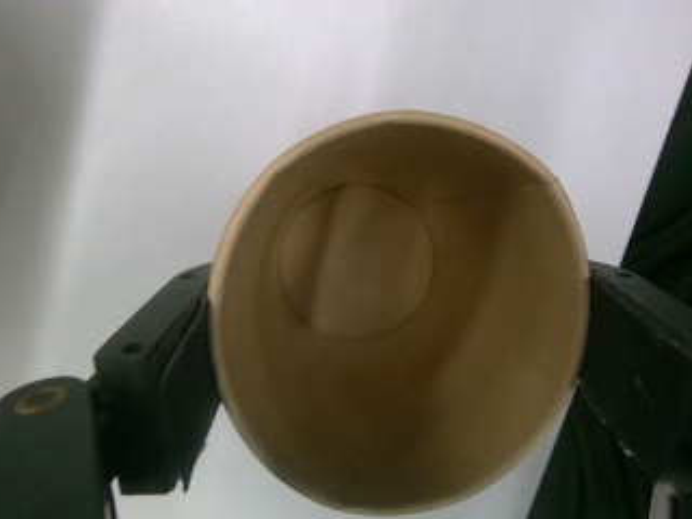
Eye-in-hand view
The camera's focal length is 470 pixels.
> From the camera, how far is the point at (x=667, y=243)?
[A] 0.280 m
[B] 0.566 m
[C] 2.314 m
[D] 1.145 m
[A] 0.280 m
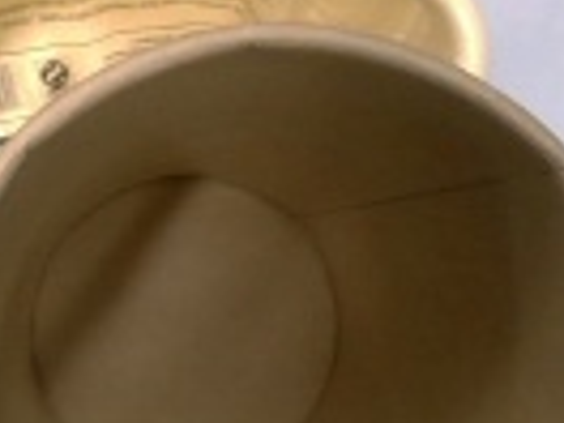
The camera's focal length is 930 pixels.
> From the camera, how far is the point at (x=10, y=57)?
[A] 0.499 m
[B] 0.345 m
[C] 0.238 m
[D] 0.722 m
[B] 0.345 m
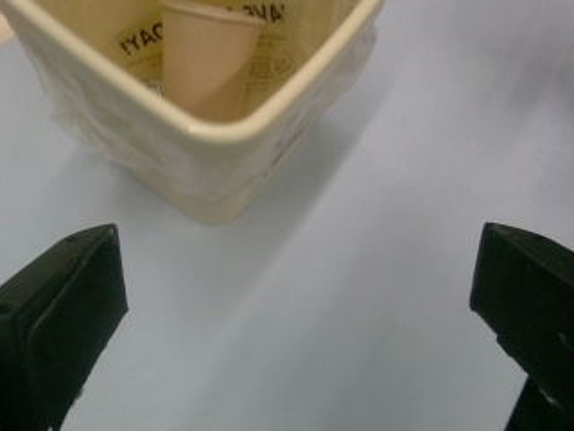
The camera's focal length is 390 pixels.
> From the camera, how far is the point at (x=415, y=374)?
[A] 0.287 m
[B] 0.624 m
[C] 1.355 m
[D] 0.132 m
[A] 0.287 m
